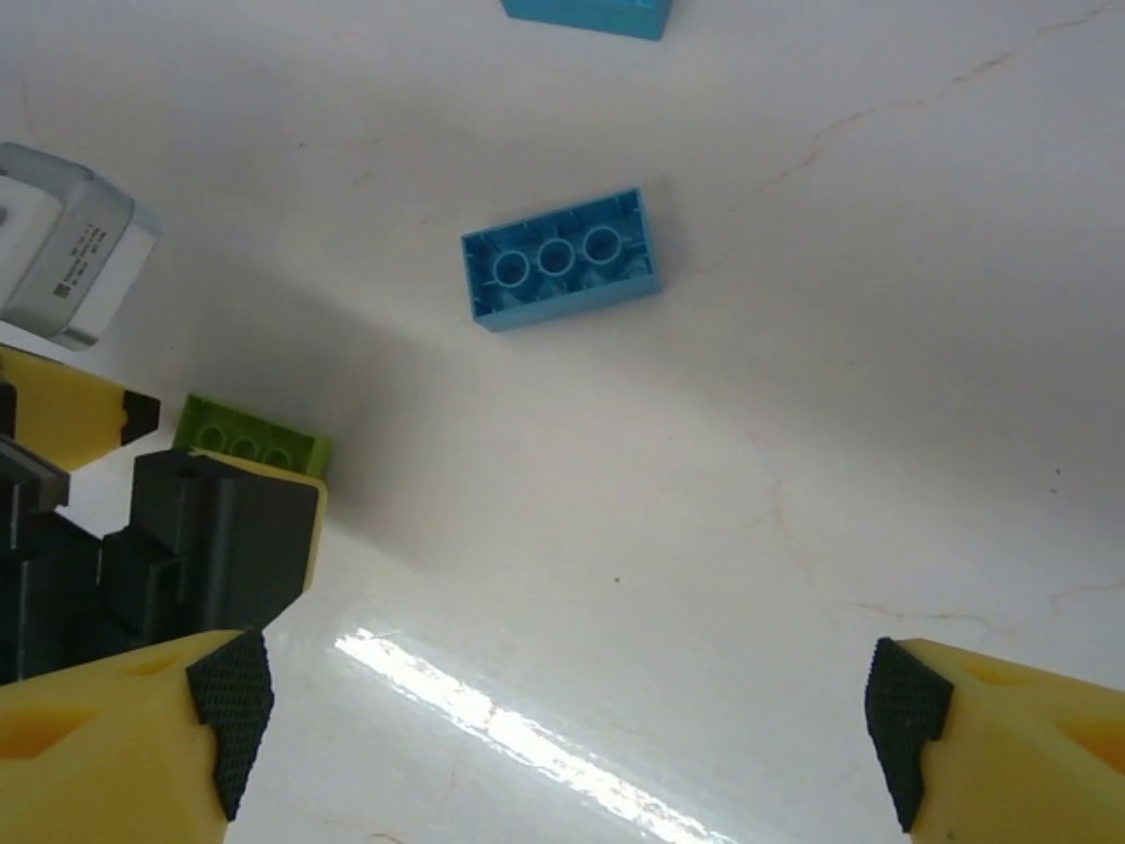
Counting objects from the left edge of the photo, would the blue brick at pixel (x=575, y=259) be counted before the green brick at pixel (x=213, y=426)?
no
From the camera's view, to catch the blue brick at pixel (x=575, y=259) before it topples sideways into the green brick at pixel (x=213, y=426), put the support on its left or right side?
left
